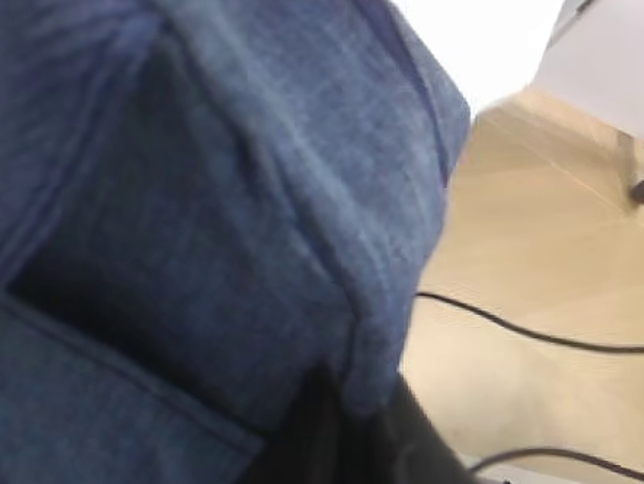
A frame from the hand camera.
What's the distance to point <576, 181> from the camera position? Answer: Looks like 1.45 metres.
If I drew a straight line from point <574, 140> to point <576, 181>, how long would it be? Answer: 0.10 metres or so.
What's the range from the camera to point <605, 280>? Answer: 1.37 metres from the camera.
